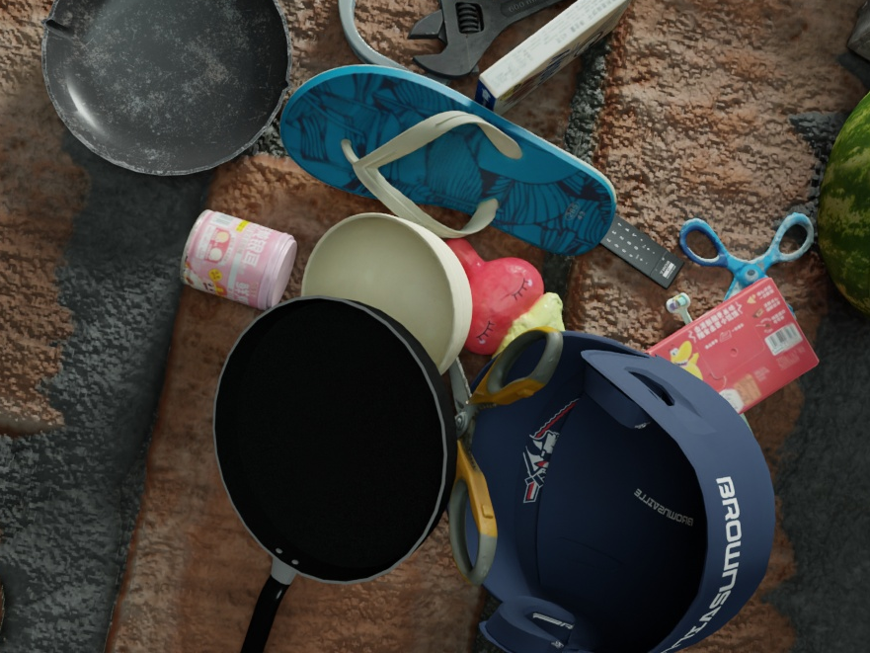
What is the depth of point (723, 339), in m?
0.781
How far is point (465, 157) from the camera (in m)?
0.725
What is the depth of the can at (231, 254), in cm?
75.0
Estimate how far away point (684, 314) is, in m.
0.801
